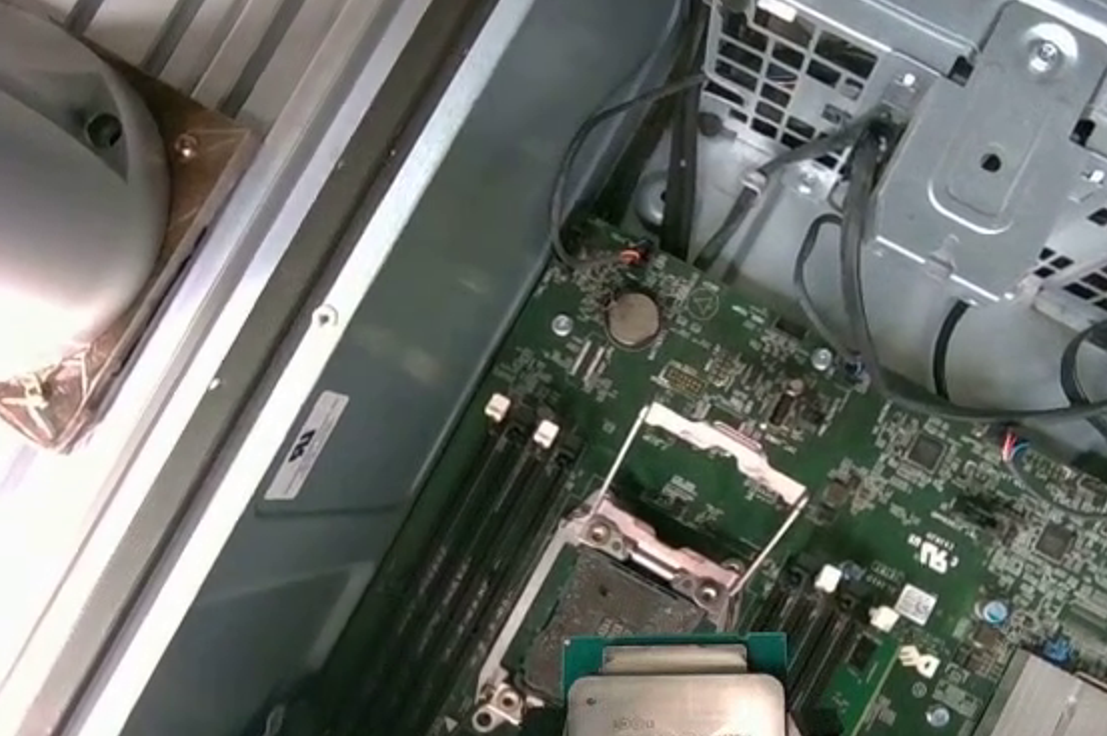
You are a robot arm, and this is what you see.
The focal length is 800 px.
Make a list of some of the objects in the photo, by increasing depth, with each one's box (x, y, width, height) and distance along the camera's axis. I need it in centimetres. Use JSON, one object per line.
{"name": "black cable", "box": [793, 212, 54, 146], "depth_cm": 26.1}
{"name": "black cable", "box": [548, 74, 159, 188], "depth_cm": 27.8}
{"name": "black cable", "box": [693, 120, 174, 150], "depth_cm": 28.9}
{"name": "black memory slot", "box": [789, 612, 68, 98], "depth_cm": 29.3}
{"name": "black memory slot", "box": [747, 580, 52, 52], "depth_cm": 29.5}
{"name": "black memory slot", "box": [787, 600, 48, 94], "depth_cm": 29.5}
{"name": "black memory slot", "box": [318, 428, 182, 300], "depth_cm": 30.2}
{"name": "black cable", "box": [931, 300, 40, 100], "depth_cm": 31.0}

